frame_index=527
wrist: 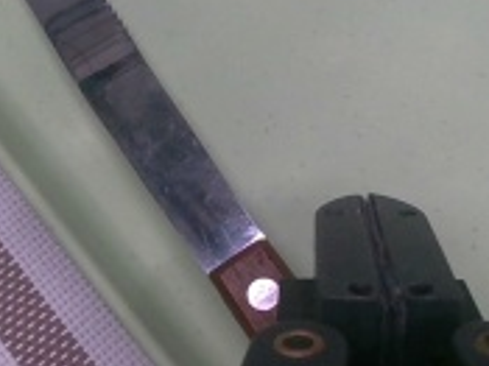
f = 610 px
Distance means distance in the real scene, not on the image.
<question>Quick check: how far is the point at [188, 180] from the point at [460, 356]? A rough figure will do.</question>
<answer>3 inches</answer>
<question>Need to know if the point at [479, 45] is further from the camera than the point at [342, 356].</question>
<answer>yes</answer>
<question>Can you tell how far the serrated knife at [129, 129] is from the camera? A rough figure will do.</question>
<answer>5 inches</answer>
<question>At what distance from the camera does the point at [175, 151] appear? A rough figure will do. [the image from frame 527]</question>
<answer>5 inches</answer>
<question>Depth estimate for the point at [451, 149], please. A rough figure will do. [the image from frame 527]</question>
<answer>5 inches</answer>
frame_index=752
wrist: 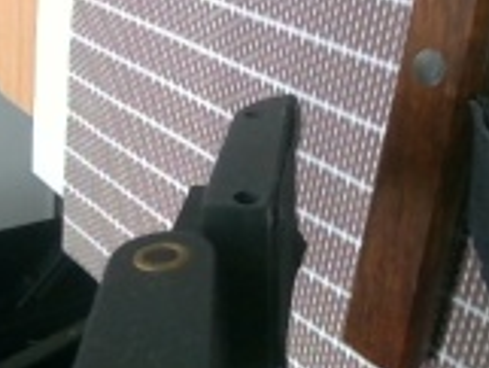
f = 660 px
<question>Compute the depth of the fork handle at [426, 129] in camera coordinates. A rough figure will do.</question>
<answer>4 inches</answer>
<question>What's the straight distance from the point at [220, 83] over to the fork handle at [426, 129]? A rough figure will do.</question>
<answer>3 inches</answer>
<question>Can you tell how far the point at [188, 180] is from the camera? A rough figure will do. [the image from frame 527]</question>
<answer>5 inches</answer>
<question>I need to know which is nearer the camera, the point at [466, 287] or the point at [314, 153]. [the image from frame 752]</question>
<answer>the point at [466, 287]</answer>
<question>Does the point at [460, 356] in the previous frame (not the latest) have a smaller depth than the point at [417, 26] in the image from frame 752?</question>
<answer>yes</answer>
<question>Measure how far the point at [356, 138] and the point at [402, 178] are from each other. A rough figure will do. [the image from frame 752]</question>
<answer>1 inch</answer>
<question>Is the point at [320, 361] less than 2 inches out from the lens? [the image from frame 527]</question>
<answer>no</answer>
